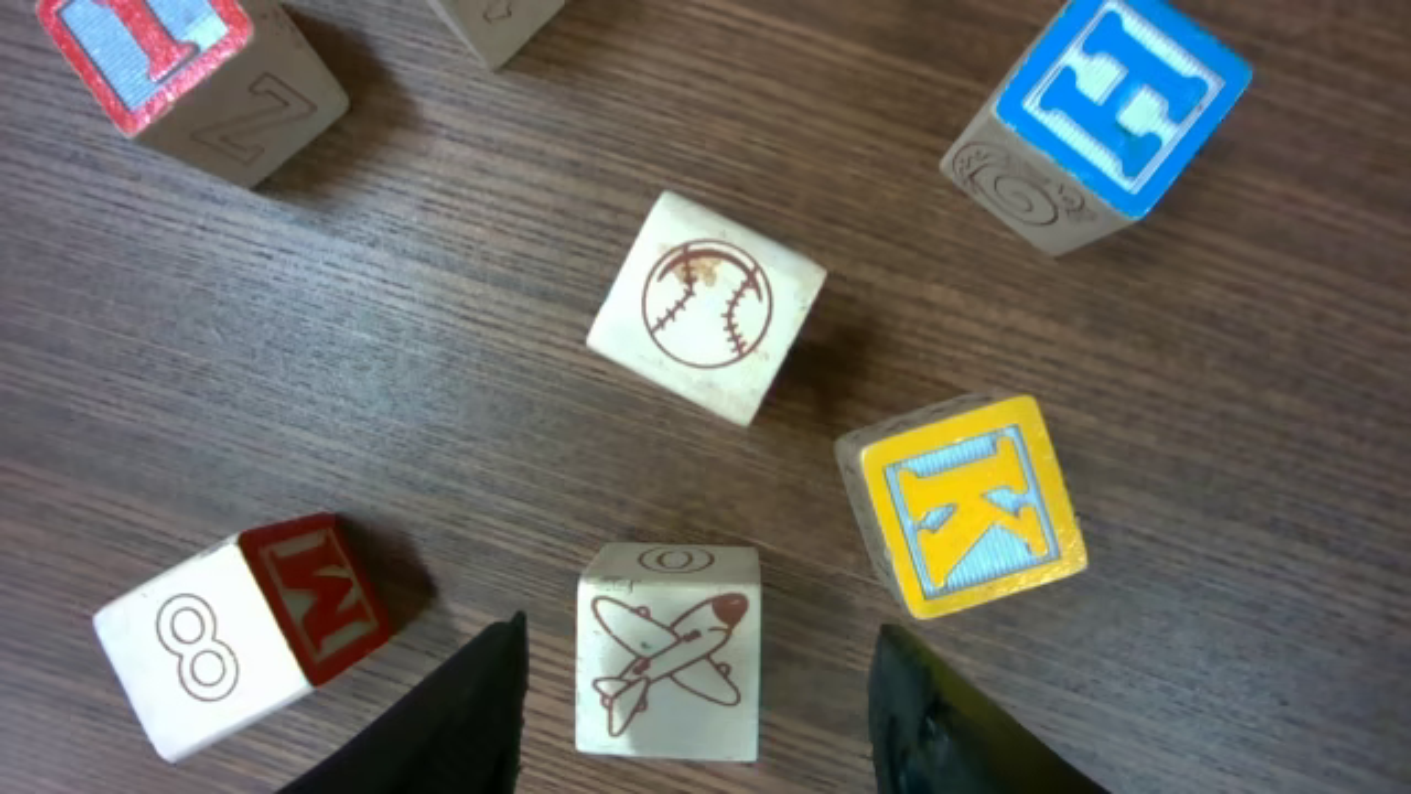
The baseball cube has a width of 3.0 cm.
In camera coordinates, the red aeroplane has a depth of 11.5 cm.
